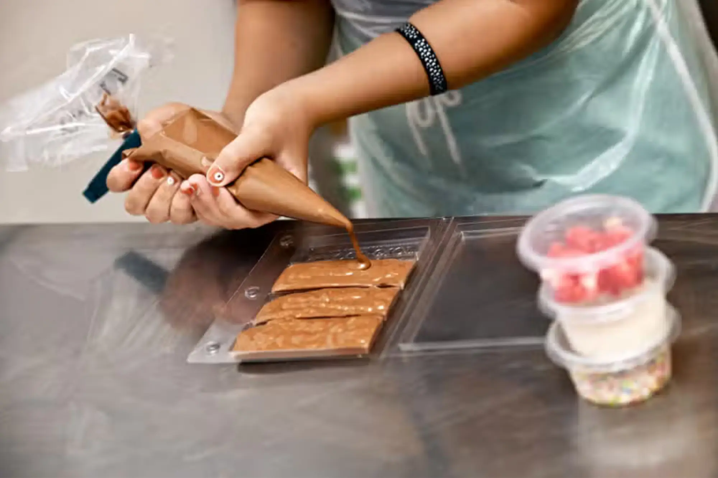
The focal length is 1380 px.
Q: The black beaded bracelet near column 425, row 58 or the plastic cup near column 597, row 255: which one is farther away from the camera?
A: the black beaded bracelet
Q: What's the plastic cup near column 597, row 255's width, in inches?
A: 3.1 in
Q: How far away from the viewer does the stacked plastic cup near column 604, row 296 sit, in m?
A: 0.784 m
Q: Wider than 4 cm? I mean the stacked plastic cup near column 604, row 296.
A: yep
